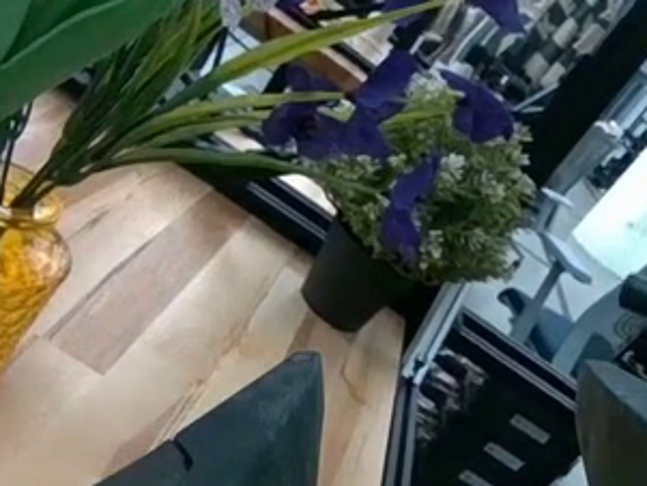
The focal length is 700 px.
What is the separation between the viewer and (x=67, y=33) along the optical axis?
15.6cm

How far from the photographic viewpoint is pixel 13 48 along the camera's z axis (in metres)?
0.157

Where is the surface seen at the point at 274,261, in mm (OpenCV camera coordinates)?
(-43, 17, 635)

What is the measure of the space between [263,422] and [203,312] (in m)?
0.435

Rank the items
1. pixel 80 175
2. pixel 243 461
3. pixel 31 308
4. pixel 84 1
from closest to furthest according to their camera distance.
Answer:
pixel 243 461, pixel 84 1, pixel 80 175, pixel 31 308

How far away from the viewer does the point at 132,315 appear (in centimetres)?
46.2

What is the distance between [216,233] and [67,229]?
0.142m

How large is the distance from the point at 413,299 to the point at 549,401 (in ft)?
0.600

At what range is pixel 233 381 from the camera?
0.464 m

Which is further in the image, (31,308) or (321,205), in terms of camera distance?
(321,205)

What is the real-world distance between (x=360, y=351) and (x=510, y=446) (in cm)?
24.1

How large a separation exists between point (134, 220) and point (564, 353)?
1.809m

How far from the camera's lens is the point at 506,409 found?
70.5 cm

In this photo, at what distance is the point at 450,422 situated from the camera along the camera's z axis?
725mm

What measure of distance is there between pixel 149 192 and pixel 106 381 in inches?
9.41

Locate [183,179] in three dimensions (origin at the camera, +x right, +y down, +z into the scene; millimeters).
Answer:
(-127, -58, 663)

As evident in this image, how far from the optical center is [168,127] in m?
0.256

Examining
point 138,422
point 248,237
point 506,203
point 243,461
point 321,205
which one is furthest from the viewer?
point 321,205

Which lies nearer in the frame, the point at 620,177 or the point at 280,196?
the point at 280,196

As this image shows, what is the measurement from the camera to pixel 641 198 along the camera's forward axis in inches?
183.34

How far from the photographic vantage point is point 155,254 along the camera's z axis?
1.750 feet

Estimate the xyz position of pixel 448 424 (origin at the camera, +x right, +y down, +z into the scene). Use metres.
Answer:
(0.133, 0.194, 0.726)

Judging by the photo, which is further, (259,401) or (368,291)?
(368,291)
